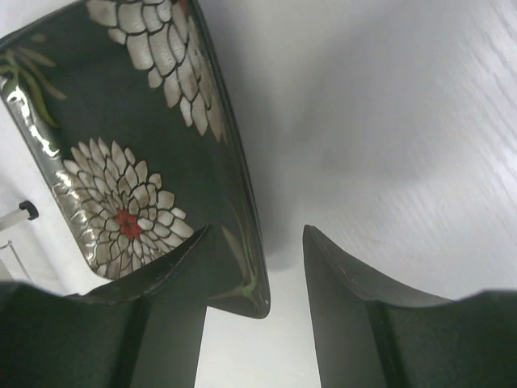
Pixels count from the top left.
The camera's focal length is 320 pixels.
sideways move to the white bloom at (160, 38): Left 5.3 centimetres
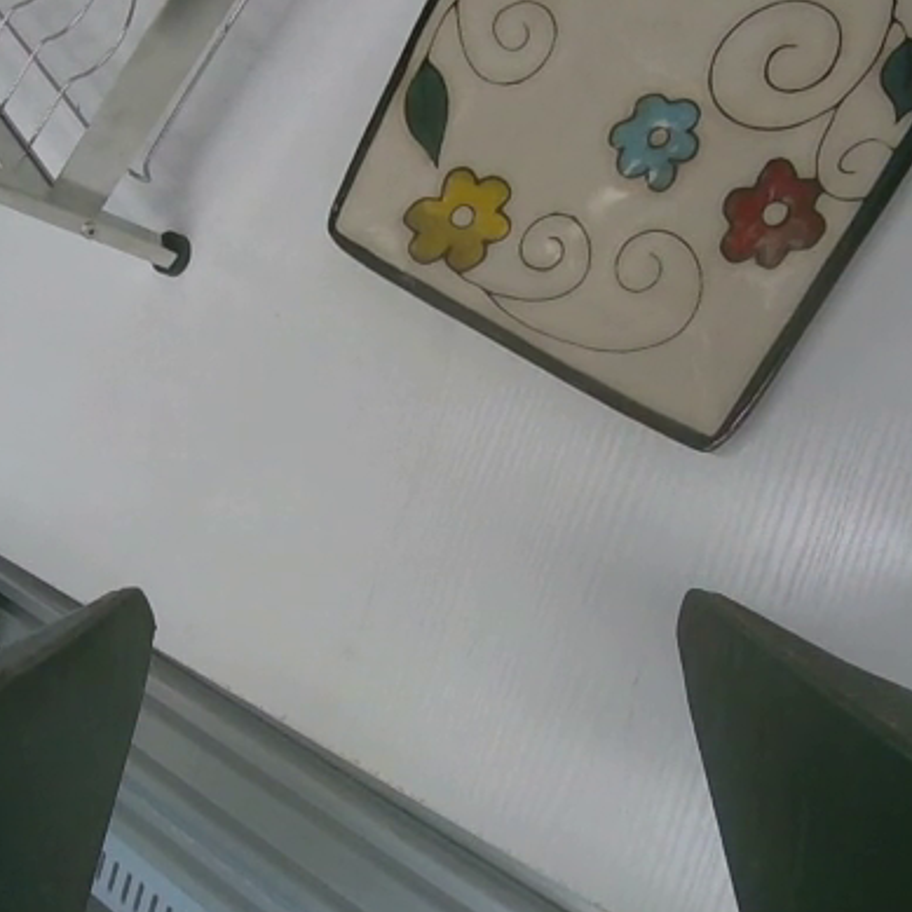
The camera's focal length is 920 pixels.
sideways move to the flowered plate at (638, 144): Right 8.8 centimetres
